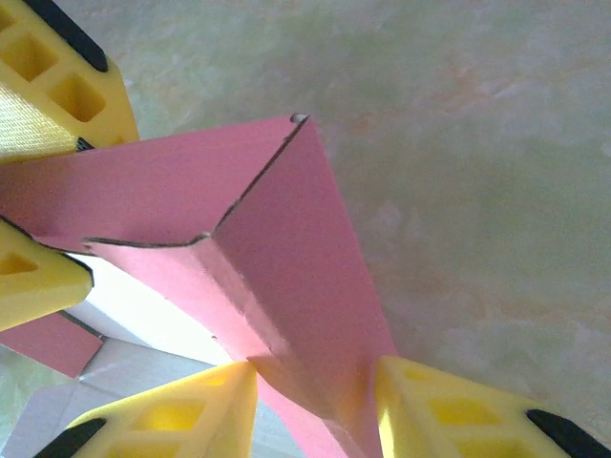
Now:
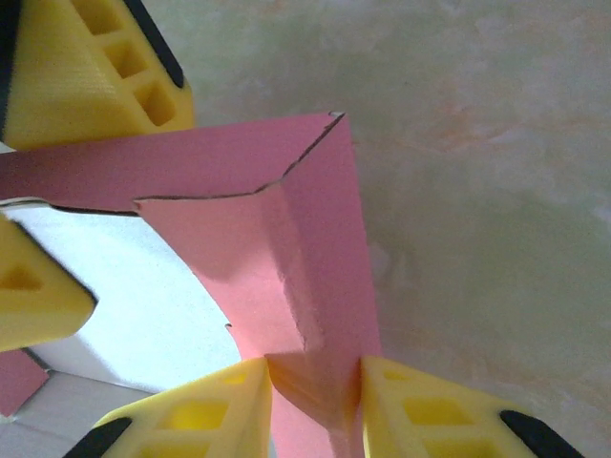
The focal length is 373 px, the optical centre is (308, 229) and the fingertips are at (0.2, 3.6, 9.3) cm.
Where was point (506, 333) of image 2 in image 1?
[518, 273]
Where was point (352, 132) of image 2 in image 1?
[364, 105]
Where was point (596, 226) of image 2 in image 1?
[604, 163]
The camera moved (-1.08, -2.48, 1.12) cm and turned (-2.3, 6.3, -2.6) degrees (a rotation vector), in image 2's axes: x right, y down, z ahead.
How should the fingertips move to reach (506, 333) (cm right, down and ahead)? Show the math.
Same point in image 1: (518, 273)
Lens distortion: small
With the camera's turn undone = (518, 273) rotated by (2.3, -6.3, 2.6) degrees = (464, 264)
Disparity in y = 264 - 333 = -69 px
Pixels from centre = 264 - 229 = 35 px
Depth = (focal length · move down - pixels from centre · move ahead) / disparity = (373 · (-2.48) - 35 · 1.12) / (-69) = (-925.04 - 39.2) / (-69) = -964.24 / (-69) = 14.0 cm
Right of the camera = (x - centre x) · depth / focal length = (506 - 308) · 14.0 / 373 = 7.4 cm
Down from the camera = (y - centre y) · depth / focal length = (333 - 229) · 14.0 / 373 = 3.9 cm
Offset = (right, down, depth) - fingertips = (7.4, 3.9, 14.0) - (0.2, 3.6, 9.3) = (7.2, 0.3, 4.7) cm
Would the fingertips close on that exact spot? no
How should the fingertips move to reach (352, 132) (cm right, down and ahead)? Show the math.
Same point in image 1: (364, 105)
Lens distortion: small
With the camera's turn undone = (364, 105) rotated by (2.3, -6.3, 2.6) degrees = (329, 91)
Disparity in y = 91 - 132 = -41 px
Pixels from centre = 91 - 229 = -138 px
Depth = (focal length · move down - pixels from centre · move ahead) / disparity = (373 · (-2.48) - (-138) · 1.12) / (-41) = (-925.04 - (-154.56)) / (-41) = -770.48 / (-41) = 18.8 cm
Right of the camera = (x - centre x) · depth / focal length = (352 - 308) · 18.8 / 373 = 2.2 cm
Down from the camera = (y - centre y) · depth / focal length = (132 - 229) · 18.8 / 373 = -4.9 cm
Offset = (right, down, depth) - fingertips = (2.2, -4.9, 18.8) - (0.2, 3.6, 9.3) = (2.0, -8.5, 9.5) cm
Would the fingertips close on that exact spot? no
